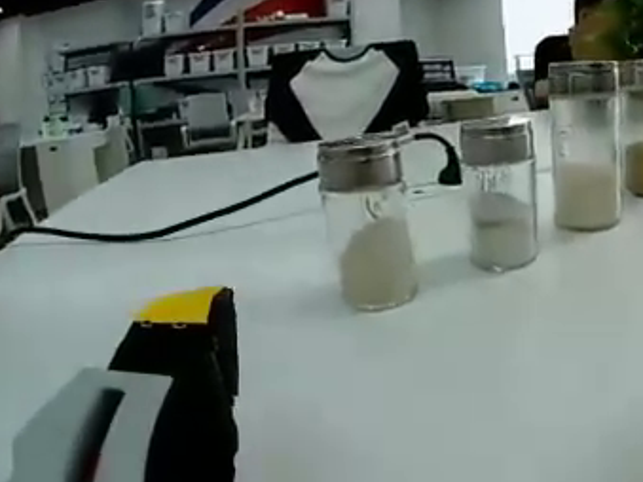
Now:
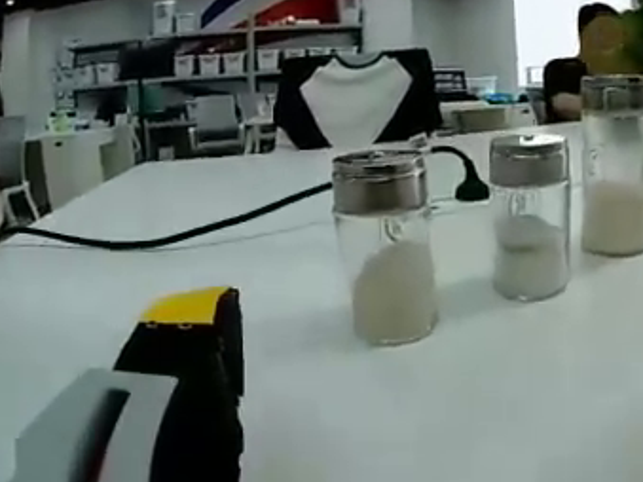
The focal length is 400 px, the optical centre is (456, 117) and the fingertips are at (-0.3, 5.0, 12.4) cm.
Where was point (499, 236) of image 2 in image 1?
[473, 213]
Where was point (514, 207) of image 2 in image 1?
[486, 186]
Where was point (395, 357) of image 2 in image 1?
[378, 322]
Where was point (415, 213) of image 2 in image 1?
[392, 189]
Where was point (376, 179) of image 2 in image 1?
[356, 159]
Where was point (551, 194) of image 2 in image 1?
[519, 172]
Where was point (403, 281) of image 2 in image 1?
[385, 259]
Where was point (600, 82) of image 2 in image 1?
[564, 68]
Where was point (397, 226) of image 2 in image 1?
[377, 203]
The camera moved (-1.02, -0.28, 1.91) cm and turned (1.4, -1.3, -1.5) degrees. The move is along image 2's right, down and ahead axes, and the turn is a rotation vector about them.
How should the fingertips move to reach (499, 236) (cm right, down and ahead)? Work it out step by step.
Same point in image 1: (473, 213)
Lens distortion: too large to triangulate
Depth: about 20.4 cm
Right of the camera: about 2.3 cm
Down from the camera: about 6.3 cm
Offset = (right, down, depth) - fingertips = (2.3, 6.3, 20.4) - (-0.3, 5.0, 12.4) = (2.6, 1.3, 8.0) cm
Between the fingers? no
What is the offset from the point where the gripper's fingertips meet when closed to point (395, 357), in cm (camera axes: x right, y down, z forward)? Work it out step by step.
Same point in image 1: (378, 322)
Lens distortion: too large to triangulate
Depth: about 15.4 cm
Right of the camera: about -2.7 cm
Down from the camera: about 10.7 cm
Offset = (right, down, depth) - fingertips = (-2.7, 10.7, 15.4) - (-0.3, 5.0, 12.4) = (-2.4, 5.7, 3.0) cm
Between the fingers? no
